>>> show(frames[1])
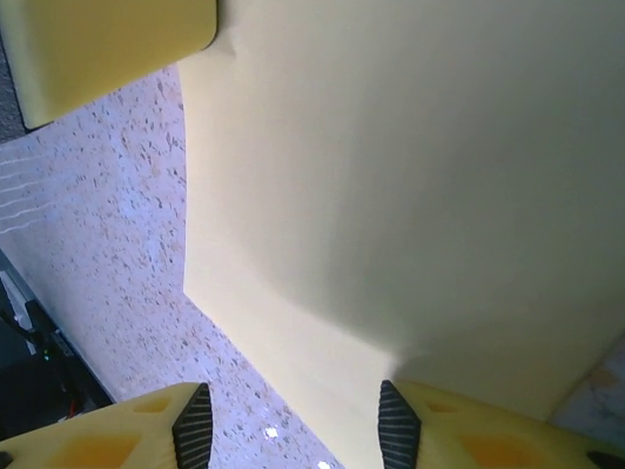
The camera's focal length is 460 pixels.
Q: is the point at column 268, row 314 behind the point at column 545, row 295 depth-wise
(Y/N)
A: Y
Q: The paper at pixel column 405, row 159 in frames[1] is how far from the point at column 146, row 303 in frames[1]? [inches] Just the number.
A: 6.1
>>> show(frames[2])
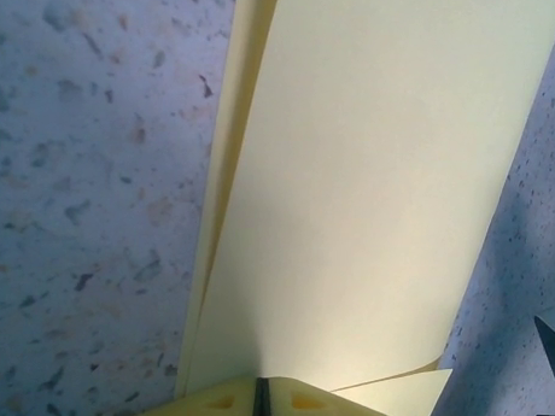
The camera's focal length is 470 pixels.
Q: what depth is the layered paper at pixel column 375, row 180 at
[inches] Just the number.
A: 4.1
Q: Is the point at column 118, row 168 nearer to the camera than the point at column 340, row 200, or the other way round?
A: point at column 118, row 168
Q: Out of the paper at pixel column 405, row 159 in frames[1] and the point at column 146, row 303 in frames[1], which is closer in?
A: paper at pixel column 405, row 159 in frames[1]
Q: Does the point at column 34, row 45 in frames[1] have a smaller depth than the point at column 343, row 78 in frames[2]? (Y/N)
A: Y
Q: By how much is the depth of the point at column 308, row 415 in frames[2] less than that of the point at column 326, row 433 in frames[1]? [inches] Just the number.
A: 2.0
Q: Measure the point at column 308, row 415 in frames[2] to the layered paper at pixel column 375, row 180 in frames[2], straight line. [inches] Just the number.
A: 2.1
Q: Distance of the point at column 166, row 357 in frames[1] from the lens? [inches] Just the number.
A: 7.9
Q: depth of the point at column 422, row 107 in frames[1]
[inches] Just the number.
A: 2.7
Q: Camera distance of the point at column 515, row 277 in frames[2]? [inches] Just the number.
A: 7.6
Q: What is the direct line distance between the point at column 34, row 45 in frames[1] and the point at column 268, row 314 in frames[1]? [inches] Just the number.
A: 3.2
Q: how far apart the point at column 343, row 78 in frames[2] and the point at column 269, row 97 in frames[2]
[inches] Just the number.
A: 0.7
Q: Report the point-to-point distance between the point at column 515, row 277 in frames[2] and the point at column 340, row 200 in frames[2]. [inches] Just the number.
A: 5.1
